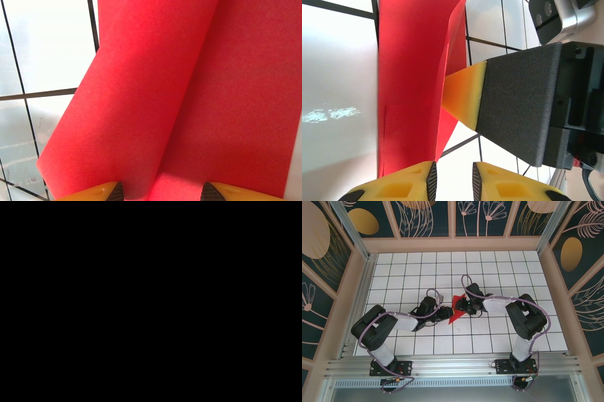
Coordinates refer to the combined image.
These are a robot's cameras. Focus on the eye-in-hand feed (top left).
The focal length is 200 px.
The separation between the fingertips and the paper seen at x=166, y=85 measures 0.05 metres.
